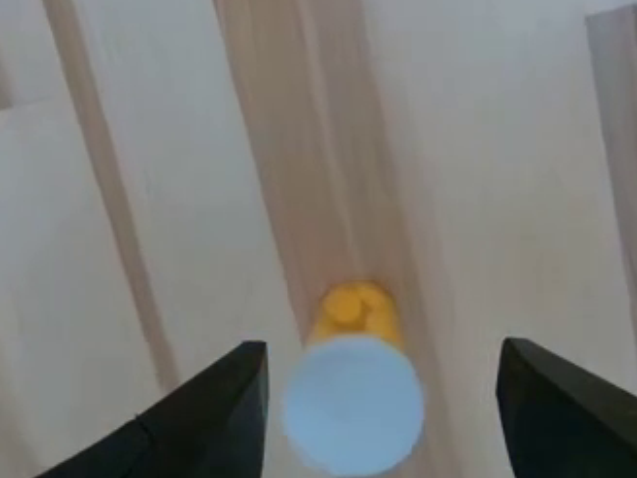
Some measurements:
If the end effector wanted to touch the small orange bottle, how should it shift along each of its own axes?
left by 6 mm, down by 10 mm, forward by 5 mm
